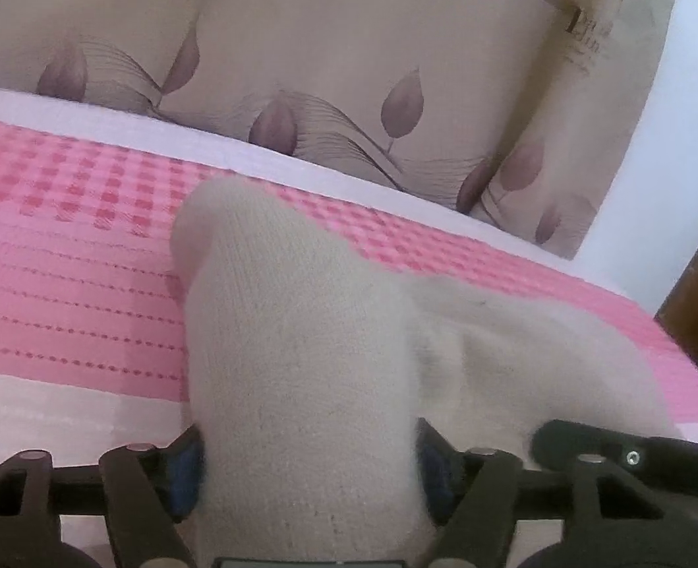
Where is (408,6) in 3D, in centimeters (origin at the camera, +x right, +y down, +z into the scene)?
(7.2, -31.7, 49.0)

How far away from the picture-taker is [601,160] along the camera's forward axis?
66.7 centimetres

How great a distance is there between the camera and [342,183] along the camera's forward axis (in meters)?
0.530

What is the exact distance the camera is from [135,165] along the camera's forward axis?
0.364 metres

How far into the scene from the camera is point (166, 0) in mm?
415

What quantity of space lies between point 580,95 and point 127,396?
61.4 cm

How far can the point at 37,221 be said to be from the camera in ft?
0.784

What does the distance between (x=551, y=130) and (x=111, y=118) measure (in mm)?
526

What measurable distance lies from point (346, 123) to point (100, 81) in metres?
0.286

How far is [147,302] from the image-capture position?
0.223m

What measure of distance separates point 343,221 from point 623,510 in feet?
1.272

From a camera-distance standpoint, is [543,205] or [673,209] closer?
[543,205]

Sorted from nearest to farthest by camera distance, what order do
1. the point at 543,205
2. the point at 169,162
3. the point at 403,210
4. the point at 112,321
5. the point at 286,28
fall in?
the point at 112,321
the point at 169,162
the point at 286,28
the point at 403,210
the point at 543,205

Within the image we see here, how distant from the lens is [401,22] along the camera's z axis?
500mm

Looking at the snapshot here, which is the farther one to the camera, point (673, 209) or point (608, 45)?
point (673, 209)

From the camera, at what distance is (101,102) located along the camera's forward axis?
0.454 m

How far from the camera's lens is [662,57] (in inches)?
23.70

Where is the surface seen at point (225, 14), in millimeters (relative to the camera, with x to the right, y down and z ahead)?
(-120, -276, 428)

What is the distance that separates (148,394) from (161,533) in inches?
4.78

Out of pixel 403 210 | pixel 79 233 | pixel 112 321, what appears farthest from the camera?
pixel 403 210

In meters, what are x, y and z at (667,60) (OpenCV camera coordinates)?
(0.522, -0.369, 0.606)

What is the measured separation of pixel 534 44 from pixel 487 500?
628 mm
